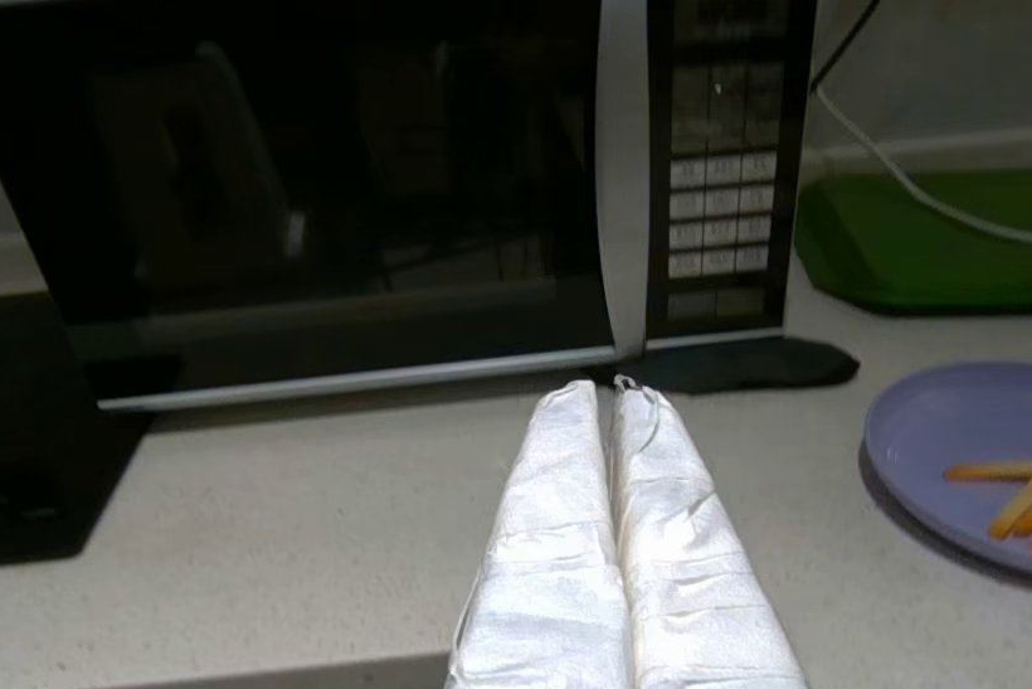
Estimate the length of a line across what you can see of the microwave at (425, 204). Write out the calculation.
Physical span ≈ 47.9 cm
Edges: (11, 204), (793, 204)
Span in pixels = 793 − 11 = 782 px
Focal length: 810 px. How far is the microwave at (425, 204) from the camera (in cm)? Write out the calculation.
Depth = focal length × physical span ÷ span in pixels = 810 × 47.9 ÷ 782 = 49.6 cm
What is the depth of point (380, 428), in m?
0.573
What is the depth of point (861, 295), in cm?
64.8
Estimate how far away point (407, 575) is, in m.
0.449
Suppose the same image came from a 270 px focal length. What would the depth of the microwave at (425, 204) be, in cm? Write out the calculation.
Depth = focal length × physical span ÷ span in pixels = 270 × 47.9 ÷ 782 = 16.5 cm
